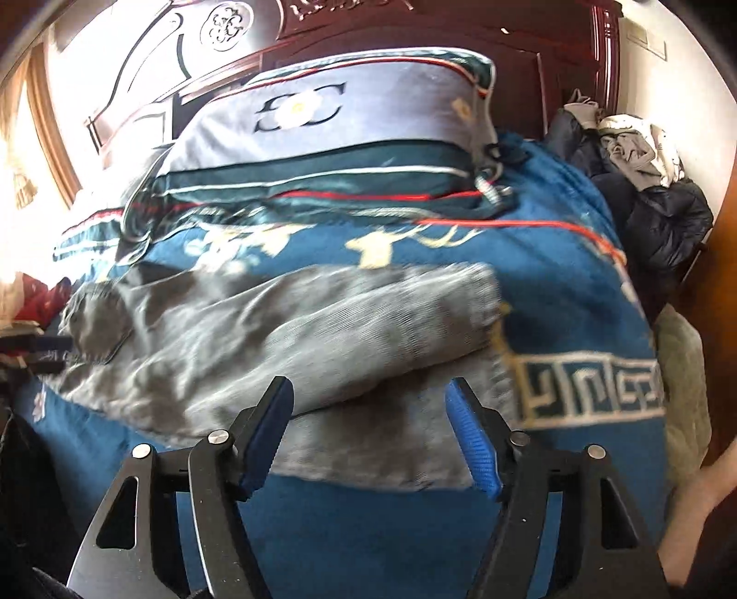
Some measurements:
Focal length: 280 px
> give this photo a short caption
robot gripper reaching toward grey pants on a bed
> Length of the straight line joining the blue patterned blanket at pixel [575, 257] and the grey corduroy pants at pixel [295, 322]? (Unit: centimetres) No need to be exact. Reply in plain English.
The segment joining the blue patterned blanket at pixel [575, 257] and the grey corduroy pants at pixel [295, 322] has a length of 30 cm.
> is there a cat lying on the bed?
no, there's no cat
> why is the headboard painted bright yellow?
it isn't, it's dark reddish-brown wood
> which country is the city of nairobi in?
kenya
